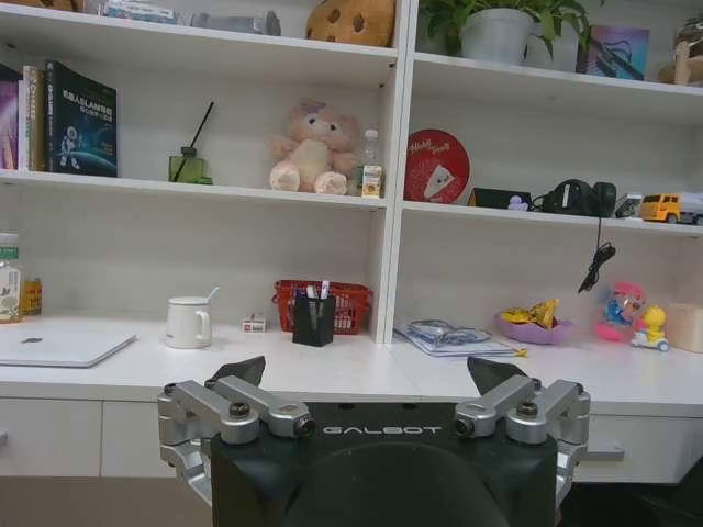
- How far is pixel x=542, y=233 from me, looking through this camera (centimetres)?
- 130.1 centimetres.
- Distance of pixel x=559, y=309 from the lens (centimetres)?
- 133.0 centimetres.
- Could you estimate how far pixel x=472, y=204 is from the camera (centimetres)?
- 119.3 centimetres.
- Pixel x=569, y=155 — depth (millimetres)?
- 1294 millimetres.
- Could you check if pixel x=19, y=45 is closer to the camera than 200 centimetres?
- Yes.
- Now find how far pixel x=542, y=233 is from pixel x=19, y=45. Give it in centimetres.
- 150.7 centimetres.
